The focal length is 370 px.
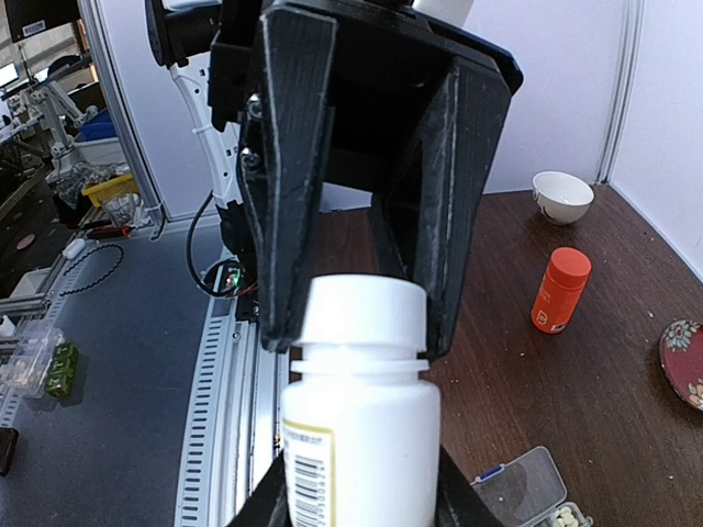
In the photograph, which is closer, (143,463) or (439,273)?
(439,273)

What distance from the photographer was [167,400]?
41.1 cm

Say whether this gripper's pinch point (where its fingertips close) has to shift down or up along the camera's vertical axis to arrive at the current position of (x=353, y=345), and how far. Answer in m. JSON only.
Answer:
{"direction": "up", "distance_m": 0.040}

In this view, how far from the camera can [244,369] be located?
0.444m

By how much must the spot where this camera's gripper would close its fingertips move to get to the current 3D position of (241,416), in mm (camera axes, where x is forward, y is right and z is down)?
(301, -136, 126)

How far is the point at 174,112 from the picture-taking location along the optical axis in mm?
592

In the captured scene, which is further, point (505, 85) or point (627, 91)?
point (627, 91)

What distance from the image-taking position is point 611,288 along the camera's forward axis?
48.7cm

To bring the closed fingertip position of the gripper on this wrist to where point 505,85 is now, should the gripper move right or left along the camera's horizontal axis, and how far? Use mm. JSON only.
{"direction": "right", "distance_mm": 43}

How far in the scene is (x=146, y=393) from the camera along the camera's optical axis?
16.45 inches

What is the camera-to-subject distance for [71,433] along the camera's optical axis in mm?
365

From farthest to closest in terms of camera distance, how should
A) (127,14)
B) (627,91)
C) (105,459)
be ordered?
(627,91)
(127,14)
(105,459)

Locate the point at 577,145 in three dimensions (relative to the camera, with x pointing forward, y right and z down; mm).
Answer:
(716, 499, -261)

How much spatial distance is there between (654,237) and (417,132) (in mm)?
722

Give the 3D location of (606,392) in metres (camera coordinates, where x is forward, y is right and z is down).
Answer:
(0.364, 0.304, 0.160)

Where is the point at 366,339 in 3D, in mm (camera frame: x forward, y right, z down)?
(65, 2, 14)

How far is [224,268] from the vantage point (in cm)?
59.5

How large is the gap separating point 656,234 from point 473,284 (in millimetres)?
432

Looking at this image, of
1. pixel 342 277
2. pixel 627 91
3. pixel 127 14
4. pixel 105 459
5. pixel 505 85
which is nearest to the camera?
pixel 342 277

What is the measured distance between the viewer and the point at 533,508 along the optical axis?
0.283 meters

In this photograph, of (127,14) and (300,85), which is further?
(127,14)

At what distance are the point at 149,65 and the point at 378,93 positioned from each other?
632 mm

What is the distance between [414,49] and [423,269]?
0.060 meters

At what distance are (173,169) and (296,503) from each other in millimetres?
733

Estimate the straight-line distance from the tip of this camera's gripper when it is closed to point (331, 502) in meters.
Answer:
0.039

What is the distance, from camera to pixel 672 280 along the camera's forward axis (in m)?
0.479

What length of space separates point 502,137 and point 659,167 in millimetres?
348
